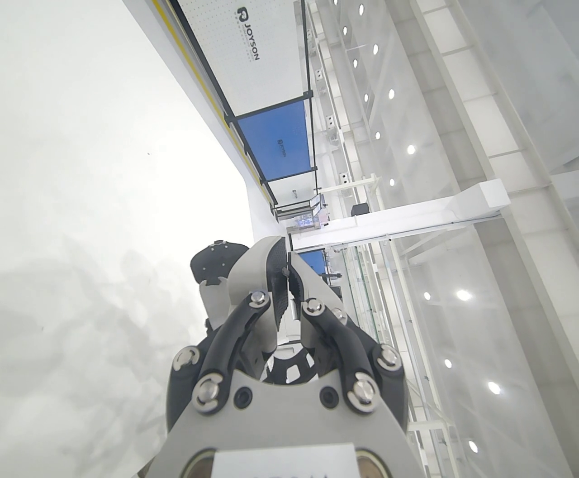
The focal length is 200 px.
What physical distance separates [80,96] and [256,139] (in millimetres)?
2168

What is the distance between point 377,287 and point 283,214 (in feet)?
10.03

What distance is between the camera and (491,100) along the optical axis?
287.3 centimetres

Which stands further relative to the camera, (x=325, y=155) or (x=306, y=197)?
(x=325, y=155)

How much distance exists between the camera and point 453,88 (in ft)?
10.04

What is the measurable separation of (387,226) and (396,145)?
1.97 m

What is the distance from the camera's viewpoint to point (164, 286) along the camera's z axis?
270mm

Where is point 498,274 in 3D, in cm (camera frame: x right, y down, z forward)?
(305.2, 43.9, 285.1)

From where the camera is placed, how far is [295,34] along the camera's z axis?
1.46 meters

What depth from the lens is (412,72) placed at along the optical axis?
3622 millimetres

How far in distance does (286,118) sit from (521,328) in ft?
12.87

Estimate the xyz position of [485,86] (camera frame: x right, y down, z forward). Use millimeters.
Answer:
(2934, -2282, 2925)

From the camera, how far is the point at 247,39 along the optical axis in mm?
1442

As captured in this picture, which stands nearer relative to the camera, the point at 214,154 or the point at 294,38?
the point at 214,154

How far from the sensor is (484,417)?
317.5 cm

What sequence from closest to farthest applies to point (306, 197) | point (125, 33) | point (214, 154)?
point (125, 33) < point (214, 154) < point (306, 197)

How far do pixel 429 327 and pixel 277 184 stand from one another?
4190mm

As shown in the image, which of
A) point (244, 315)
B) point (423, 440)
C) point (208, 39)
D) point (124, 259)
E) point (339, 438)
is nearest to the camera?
point (339, 438)

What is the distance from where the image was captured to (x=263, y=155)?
91.73 inches

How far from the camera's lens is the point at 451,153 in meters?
3.35

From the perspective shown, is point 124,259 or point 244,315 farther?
point 124,259

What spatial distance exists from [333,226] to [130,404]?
372.9 centimetres

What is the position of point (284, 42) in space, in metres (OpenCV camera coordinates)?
(0.008, -1.485, 1.486)
